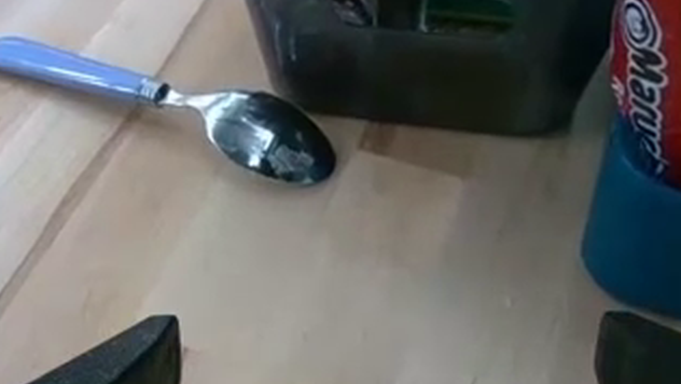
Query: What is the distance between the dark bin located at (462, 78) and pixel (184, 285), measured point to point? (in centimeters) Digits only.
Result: 11.9
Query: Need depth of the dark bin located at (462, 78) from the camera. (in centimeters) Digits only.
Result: 24.5
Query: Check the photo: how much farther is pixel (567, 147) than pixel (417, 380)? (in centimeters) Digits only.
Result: 5.1
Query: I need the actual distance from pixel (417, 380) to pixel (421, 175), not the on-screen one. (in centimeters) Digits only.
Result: 7.9
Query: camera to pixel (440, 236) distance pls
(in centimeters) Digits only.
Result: 24.5
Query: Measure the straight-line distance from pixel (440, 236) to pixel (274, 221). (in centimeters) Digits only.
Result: 5.9
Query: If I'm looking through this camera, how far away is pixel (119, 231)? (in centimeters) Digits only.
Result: 24.9
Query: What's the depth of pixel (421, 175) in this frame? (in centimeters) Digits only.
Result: 26.0
